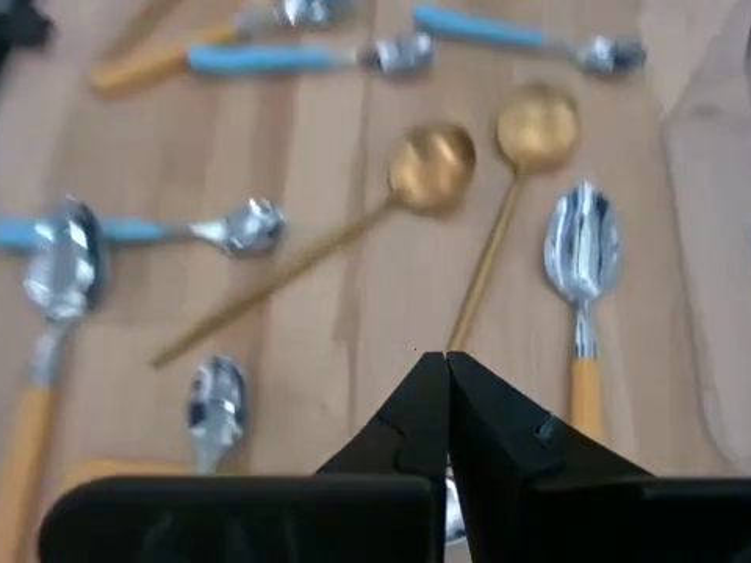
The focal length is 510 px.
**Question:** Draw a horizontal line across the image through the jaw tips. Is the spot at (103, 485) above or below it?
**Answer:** below

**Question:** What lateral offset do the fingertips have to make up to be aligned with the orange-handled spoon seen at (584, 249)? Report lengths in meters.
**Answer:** 0.087 meters to the right

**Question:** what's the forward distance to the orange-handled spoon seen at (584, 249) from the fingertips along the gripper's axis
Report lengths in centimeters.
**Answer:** 15.9 centimeters

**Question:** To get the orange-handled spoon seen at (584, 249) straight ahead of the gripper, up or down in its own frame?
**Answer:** down

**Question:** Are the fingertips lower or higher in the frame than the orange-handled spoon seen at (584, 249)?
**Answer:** lower

